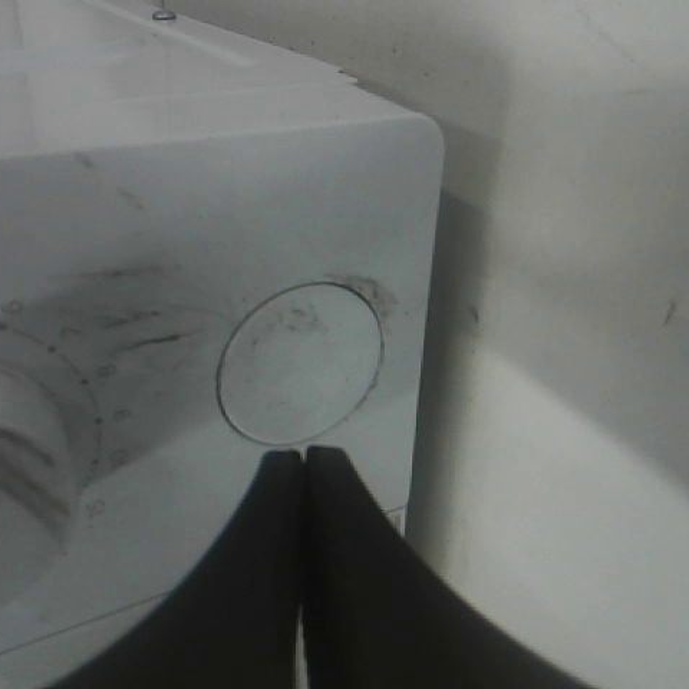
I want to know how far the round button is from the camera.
14 cm
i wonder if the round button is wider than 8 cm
no
